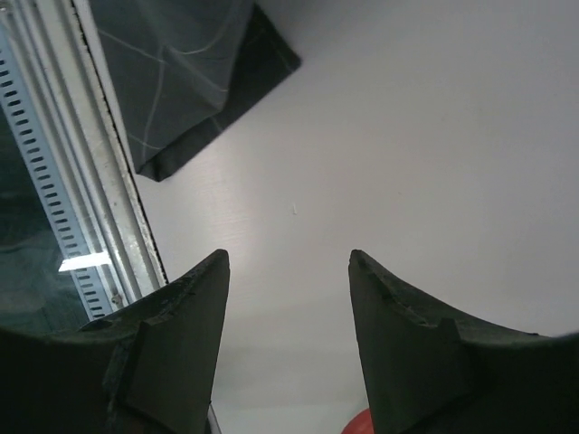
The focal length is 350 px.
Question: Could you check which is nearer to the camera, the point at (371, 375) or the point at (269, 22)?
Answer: The point at (371, 375) is nearer the lens.

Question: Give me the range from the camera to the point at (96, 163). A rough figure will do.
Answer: I'd estimate 41 cm.

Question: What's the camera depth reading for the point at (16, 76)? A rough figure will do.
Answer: 40 cm.

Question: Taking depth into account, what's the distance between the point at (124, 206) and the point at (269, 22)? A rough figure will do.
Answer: approx 26 cm

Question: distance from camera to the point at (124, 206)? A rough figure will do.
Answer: Estimated at 42 cm.

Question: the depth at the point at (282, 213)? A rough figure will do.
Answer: I'd say 40 cm.

